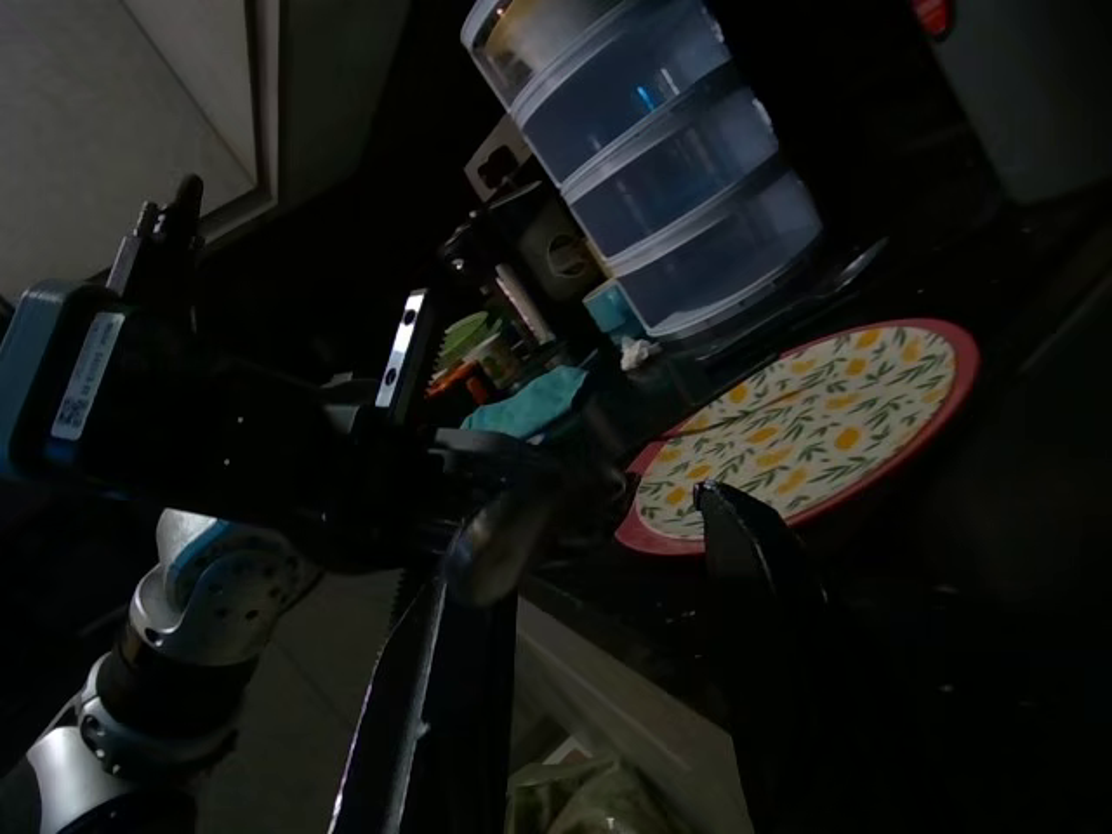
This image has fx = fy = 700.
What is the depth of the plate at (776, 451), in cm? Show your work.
Physical size ~ 19.9 cm
Edge pixels: (629, 546), (962, 332)
Size in the image = sqrt((962 - 629)**2 + (546 - 332)**2) = 396 px
Depth = focal length * physical size / size in the image = 700 * 19.9 / 396 = 35.2 cm
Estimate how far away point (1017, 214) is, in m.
0.486
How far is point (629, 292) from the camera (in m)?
0.791
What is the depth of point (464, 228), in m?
0.945
